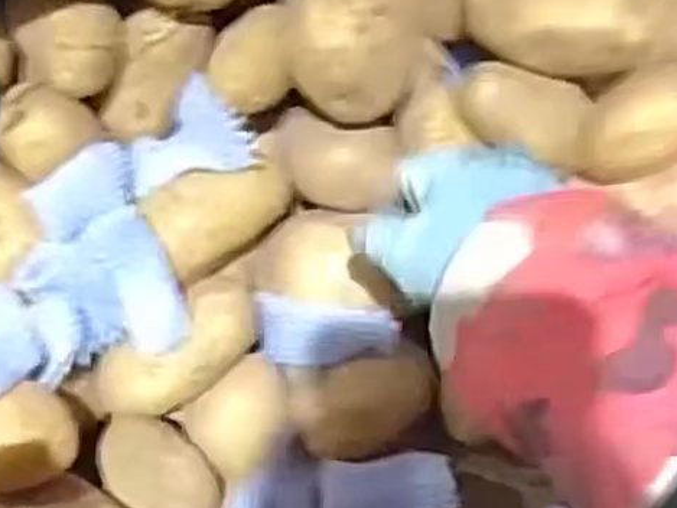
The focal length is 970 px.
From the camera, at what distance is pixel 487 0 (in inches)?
23.83

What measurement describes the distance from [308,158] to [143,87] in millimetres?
119

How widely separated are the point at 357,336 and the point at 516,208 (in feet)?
0.788

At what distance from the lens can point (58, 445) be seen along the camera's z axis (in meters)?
0.557

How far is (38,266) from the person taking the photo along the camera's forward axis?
0.559 metres

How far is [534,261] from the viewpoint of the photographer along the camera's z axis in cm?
39.0

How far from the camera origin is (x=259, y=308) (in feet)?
2.091

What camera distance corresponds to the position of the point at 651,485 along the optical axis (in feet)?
1.146

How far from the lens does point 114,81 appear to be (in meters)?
0.610

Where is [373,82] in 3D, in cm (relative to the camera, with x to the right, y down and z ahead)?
(1.9, -10.2, 59.6)

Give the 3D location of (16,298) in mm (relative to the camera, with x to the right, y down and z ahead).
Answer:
(-196, 27, 575)

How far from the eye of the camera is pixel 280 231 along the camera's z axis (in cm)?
67.3

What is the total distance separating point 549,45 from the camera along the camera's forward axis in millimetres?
601

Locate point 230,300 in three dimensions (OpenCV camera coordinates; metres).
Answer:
(-0.069, 0.030, 0.611)
